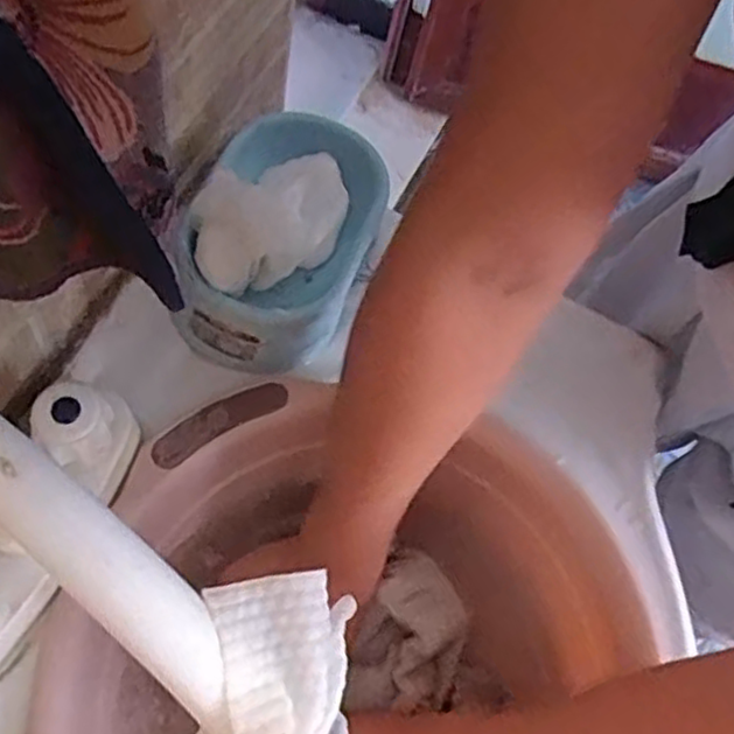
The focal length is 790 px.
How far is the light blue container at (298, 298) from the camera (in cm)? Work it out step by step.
Endpoints: (327, 118), (219, 364)
Real size ≈ 17.0 cm
Apparent size = √((327 − 219)² + (364 − 118)²) = 269 px
Depth = focal length × real size / apparent size = 790 × 17.0 / 269 = 49.9 cm
